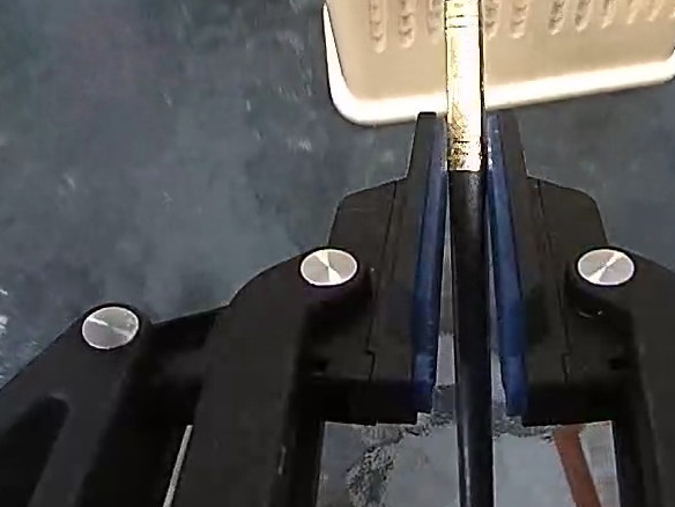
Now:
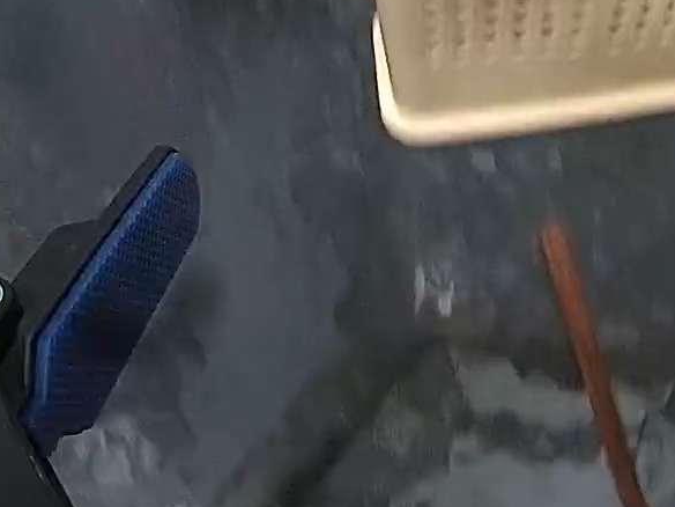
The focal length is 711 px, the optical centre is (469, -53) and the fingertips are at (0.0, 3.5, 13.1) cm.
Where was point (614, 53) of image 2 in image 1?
[556, 38]
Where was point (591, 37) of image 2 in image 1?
[533, 23]
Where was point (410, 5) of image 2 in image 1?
out of view
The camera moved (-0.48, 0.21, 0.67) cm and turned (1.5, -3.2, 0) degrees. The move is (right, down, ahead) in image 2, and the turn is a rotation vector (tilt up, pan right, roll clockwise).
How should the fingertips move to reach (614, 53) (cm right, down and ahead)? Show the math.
Same point in image 1: (556, 38)
Lens distortion: too large to triangulate
Depth by eye ≈ 22.4 cm
Right of the camera = (x - centre x) × depth / focal length = (614 - 469) × 22.4 / 711 = 4.6 cm
Down from the camera = (y - centre y) × depth / focal length = (53 - (-53)) × 22.4 / 711 = 3.3 cm
From the fingertips = (right, down, depth) - fingertips = (4.6, 3.3, 22.4) - (0.0, 3.5, 13.1) = (4.6, -0.2, 9.3) cm
Would closing now pinch that exact spot? no
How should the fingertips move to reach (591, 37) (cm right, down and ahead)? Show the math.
Same point in image 1: (533, 23)
Lens distortion: too large to triangulate
Depth by eye ≈ 21.8 cm
Right of the camera = (x - centre x) × depth / focal length = (591 - 469) × 21.8 / 711 = 3.7 cm
Down from the camera = (y - centre y) × depth / focal length = (37 - (-53)) × 21.8 / 711 = 2.8 cm
From the fingertips = (right, down, depth) - fingertips = (3.7, 2.8, 21.8) - (0.0, 3.5, 13.1) = (3.7, -0.7, 8.7) cm
Would closing now pinch that exact spot? no
